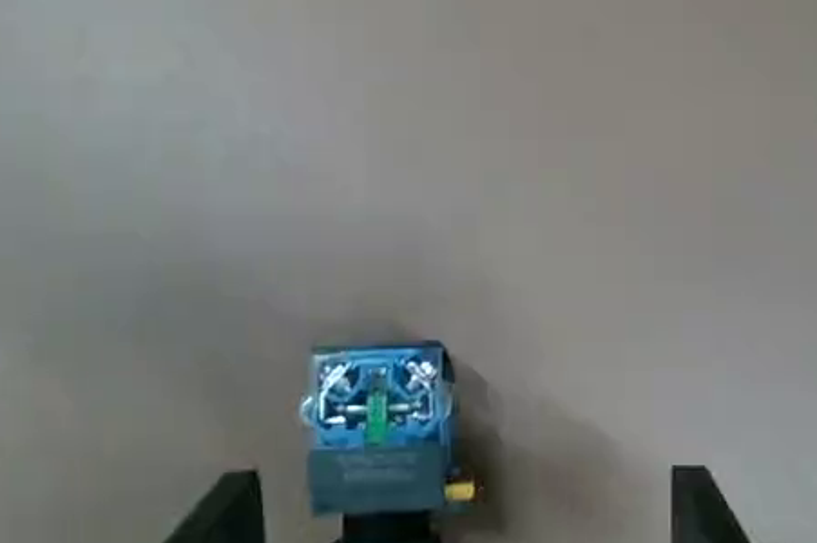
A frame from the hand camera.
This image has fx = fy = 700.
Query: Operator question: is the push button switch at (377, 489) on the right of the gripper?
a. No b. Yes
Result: a
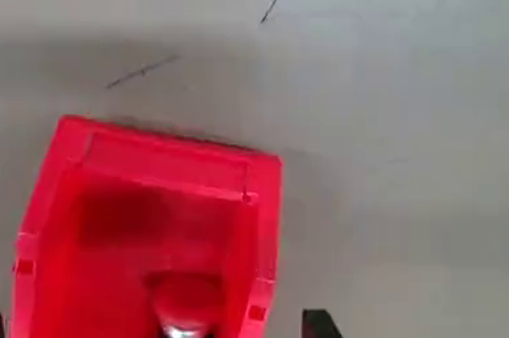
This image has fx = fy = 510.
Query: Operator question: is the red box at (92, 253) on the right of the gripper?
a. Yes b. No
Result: b
